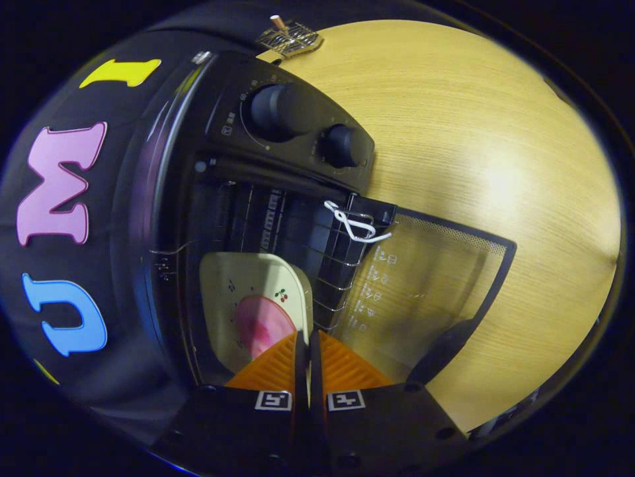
Along the camera's viewing axis, the spot at pixel <417, 235> is 185 mm out.
In camera coordinates, the spot at pixel <180, 249> has a depth of 82 mm.
With the spot at pixel <290, 188> set to zero depth, the spot at pixel <431, 356> sits at 41 mm.
The picture puts the spot at pixel <254, 124> at a depth of 84 mm.
